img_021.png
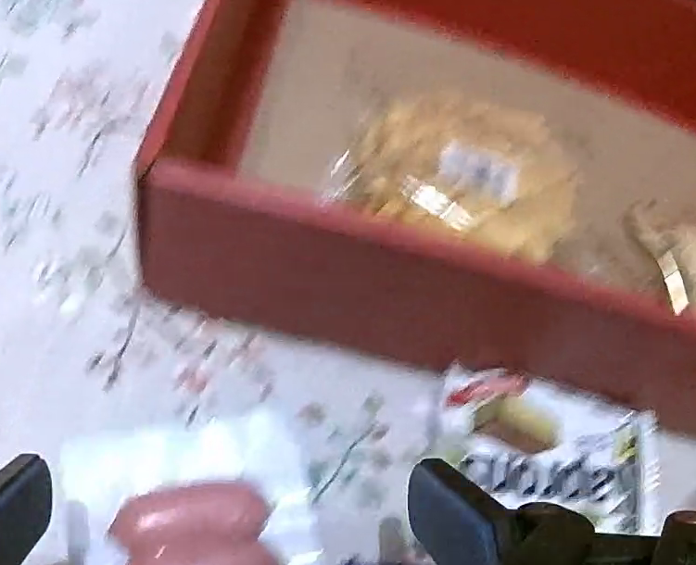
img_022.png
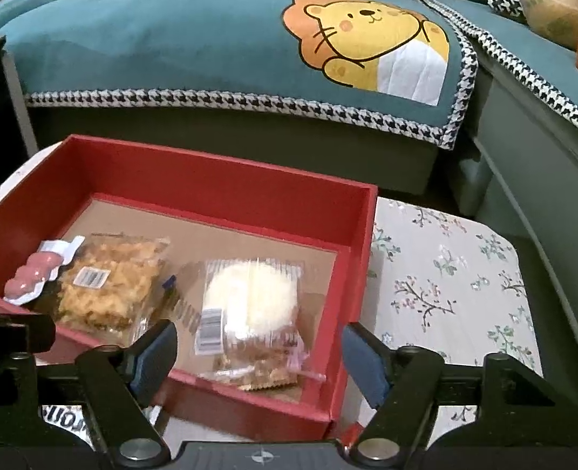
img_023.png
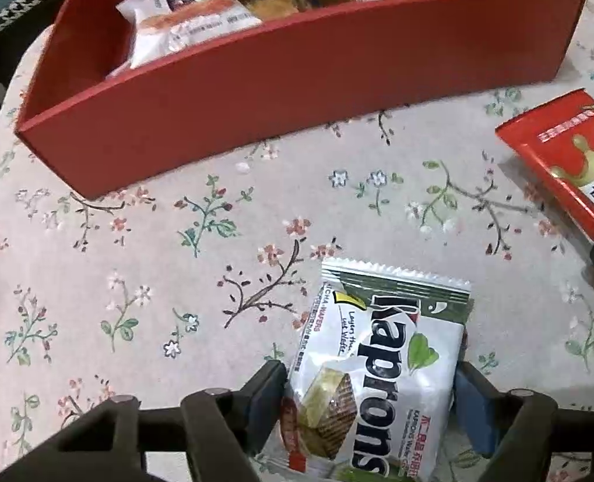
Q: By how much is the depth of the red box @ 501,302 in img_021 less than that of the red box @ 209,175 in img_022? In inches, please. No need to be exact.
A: 6 inches.
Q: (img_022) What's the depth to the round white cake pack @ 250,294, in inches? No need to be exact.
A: 9 inches.
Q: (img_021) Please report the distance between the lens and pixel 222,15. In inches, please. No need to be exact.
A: 8 inches.
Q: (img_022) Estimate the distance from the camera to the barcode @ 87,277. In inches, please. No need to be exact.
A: 10 inches.
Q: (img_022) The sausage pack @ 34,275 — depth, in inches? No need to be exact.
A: 10 inches.
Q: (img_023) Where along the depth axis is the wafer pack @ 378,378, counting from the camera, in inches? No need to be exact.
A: 5 inches.
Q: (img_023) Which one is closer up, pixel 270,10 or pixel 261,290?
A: Pixel 261,290.
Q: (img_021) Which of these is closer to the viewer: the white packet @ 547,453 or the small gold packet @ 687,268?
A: The white packet.
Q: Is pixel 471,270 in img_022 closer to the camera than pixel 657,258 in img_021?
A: Nope.
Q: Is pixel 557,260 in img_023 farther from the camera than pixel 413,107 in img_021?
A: Nope.
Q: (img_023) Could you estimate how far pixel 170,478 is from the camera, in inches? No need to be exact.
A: 6 inches.
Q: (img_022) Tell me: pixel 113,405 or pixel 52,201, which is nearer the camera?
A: Pixel 113,405.
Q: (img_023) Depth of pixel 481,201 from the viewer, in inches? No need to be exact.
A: 7 inches.
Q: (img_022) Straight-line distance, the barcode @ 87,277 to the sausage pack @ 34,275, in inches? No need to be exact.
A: 2 inches.
